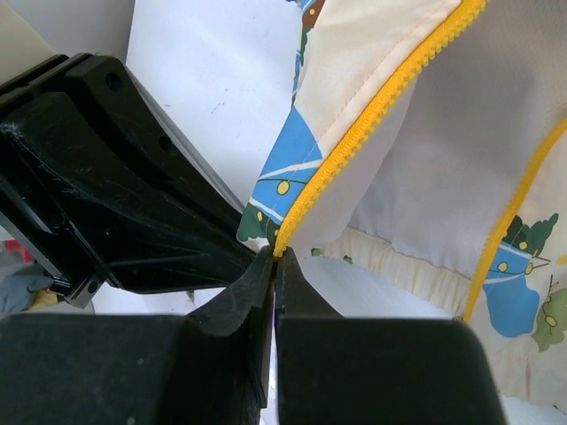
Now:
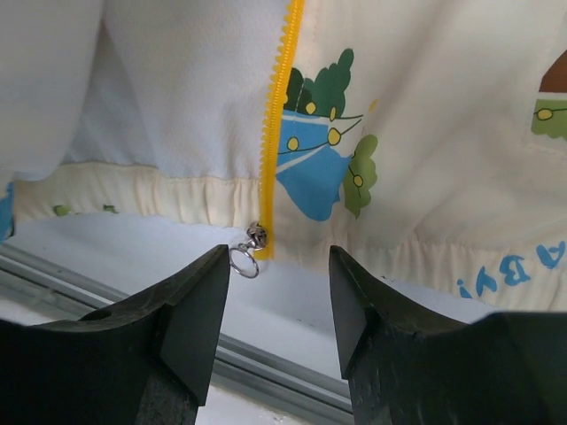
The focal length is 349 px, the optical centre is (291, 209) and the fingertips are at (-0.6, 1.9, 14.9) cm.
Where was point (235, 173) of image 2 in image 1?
[443, 264]
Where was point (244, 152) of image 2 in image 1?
[454, 251]
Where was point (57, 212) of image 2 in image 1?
[312, 252]
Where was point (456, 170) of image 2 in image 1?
out of view
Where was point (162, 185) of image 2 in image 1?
[389, 255]
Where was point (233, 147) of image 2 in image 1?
[448, 248]
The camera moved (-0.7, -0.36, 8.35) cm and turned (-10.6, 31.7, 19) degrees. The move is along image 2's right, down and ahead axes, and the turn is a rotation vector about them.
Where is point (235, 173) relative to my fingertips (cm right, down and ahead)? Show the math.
Match in image 1: (443, 264)
Lens distortion: small
Without the rotation = (443, 264) rotated by (10.6, -31.7, -19) degrees = (242, 180)
Shift in x = 242 - 235 = 7 px, too small to triangulate
Depth by eye ≈ 16.2 cm
Right of the camera = (x - centre x) * depth / focal length = (235 - 291) * 16.2 / 349 = -2.6 cm
Down from the camera = (y - centre y) * depth / focal length = (173 - 209) * 16.2 / 349 = -1.7 cm
From the fingertips = (right, down, depth) - fingertips = (-2.6, -1.7, 16.2) - (-0.6, 1.9, 14.9) = (-2.0, -3.6, 1.3) cm
Is that point where the fingertips would close? no
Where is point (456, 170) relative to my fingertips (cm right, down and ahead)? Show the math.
Match in image 1: out of view, so can't triangulate
Depth by eye ≈ 14.0 cm
Right of the camera = (x - centre x) * depth / focal length = (456 - 291) * 14.0 / 349 = 6.6 cm
Down from the camera = (y - centre y) * depth / focal length = (170 - 209) * 14.0 / 349 = -1.6 cm
From the fingertips = (right, down, depth) - fingertips = (6.6, -1.6, 14.0) - (-0.6, 1.9, 14.9) = (7.2, -3.5, -0.9) cm
Is that point where the fingertips would close? no
